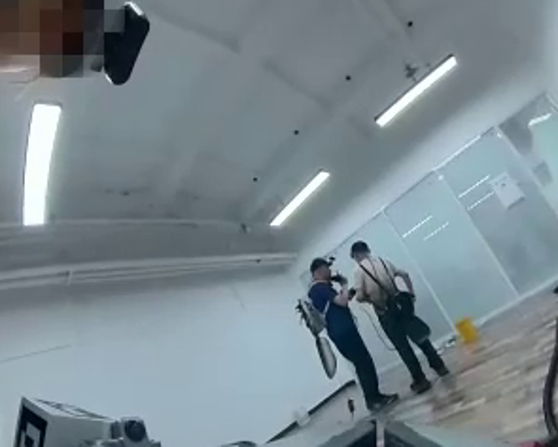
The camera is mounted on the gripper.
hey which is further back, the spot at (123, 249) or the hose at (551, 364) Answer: That's the spot at (123, 249).
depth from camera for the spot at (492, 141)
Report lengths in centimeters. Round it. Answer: The depth is 348 cm.
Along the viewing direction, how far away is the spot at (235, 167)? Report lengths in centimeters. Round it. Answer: It's about 467 cm away.
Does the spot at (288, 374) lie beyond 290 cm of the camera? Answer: yes
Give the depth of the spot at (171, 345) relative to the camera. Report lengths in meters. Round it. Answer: It's roughly 3.78 m from the lens.
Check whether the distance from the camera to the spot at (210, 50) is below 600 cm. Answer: yes
